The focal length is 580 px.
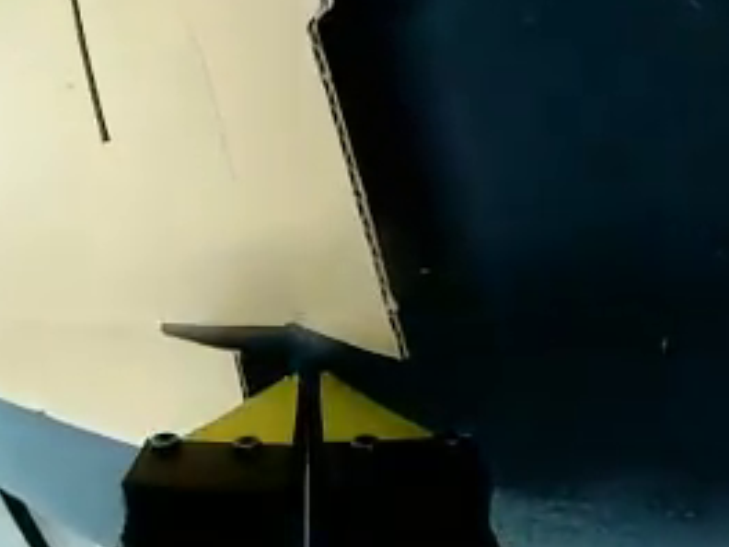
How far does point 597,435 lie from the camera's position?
0.295 ft

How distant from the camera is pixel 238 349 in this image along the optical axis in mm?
125

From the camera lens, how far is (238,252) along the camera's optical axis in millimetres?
114

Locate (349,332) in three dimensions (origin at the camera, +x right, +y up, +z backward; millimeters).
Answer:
(-3, -11, -104)

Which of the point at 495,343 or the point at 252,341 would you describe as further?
the point at 252,341

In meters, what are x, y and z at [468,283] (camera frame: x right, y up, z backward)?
(0.017, -0.002, -0.093)

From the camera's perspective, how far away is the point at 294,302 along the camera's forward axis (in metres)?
0.110

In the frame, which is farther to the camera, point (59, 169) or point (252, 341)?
point (59, 169)

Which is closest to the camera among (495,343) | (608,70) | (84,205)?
(608,70)

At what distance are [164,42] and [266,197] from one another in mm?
40

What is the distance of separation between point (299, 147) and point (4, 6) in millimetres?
120

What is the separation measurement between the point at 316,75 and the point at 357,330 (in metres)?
0.044

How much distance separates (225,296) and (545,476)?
74 millimetres

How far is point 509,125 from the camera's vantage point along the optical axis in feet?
0.263

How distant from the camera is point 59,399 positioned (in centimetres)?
19.0

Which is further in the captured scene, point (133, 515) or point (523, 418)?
point (523, 418)

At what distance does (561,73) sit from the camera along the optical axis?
2.90 inches

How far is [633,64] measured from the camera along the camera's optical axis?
0.068 metres

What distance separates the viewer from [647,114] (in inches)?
2.74

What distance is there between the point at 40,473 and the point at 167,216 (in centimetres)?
20.2

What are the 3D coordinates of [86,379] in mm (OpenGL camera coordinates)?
(-88, -37, -172)

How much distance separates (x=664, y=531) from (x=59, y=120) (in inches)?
6.66

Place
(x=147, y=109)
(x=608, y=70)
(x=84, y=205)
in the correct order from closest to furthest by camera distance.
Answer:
1. (x=608, y=70)
2. (x=147, y=109)
3. (x=84, y=205)
